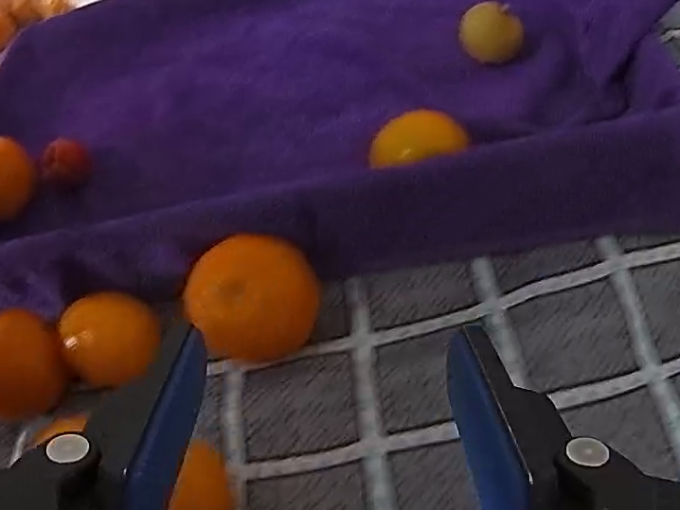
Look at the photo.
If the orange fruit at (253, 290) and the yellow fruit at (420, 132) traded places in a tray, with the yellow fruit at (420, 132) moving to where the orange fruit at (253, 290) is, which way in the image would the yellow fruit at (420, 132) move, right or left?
left
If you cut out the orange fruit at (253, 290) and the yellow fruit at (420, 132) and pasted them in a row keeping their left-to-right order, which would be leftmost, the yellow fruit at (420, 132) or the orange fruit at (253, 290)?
the orange fruit
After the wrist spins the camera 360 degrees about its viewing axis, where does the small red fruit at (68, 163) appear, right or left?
left
